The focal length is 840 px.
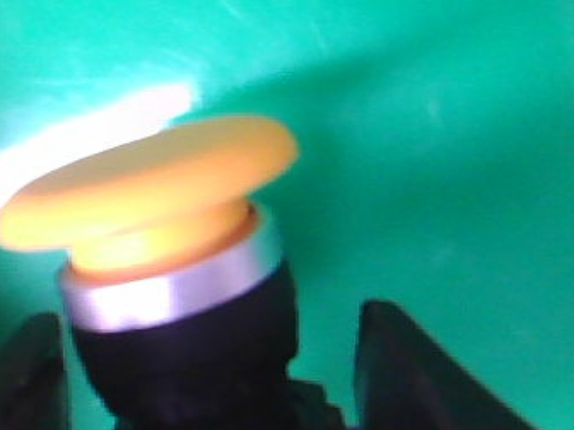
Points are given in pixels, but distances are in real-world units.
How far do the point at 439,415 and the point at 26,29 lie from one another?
11.6cm

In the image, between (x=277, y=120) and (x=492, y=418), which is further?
(x=277, y=120)

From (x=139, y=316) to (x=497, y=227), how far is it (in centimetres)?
9.4

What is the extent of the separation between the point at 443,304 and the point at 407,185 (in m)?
0.025

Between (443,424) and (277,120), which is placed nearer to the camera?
(443,424)

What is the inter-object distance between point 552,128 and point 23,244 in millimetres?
109

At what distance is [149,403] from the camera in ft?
0.327

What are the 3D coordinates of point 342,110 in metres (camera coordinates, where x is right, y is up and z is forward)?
(0.011, 0.021, 0.167)

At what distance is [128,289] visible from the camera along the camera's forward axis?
9.7 centimetres

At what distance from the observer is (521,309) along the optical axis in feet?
0.572

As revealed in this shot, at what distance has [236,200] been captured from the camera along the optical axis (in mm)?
107

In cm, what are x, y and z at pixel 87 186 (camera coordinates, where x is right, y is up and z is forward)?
(-2.4, 0.3, 9.9)

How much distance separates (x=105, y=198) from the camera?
0.318 ft

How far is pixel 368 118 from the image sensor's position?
0.167 metres

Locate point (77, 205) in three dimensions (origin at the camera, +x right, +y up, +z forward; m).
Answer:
(-0.025, 0.001, 0.097)

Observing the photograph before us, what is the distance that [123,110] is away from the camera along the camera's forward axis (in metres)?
0.166

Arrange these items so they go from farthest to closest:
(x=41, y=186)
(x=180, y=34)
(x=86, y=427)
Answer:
1. (x=180, y=34)
2. (x=41, y=186)
3. (x=86, y=427)

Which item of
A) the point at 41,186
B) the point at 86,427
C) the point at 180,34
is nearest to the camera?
the point at 86,427

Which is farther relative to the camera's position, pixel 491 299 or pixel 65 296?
pixel 491 299

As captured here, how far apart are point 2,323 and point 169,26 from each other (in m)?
0.070

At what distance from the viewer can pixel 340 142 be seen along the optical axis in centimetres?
16.8

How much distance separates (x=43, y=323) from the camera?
0.111m
